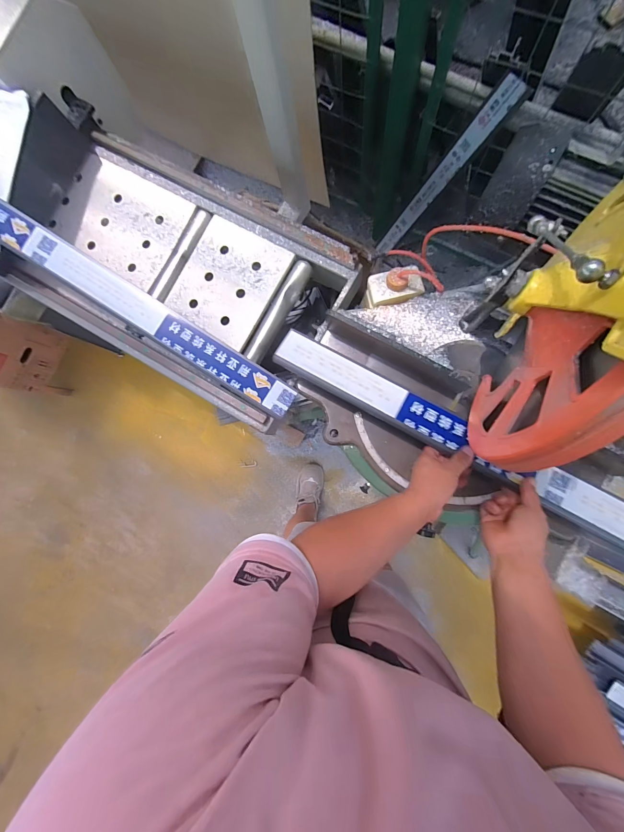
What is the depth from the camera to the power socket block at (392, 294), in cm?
62.1
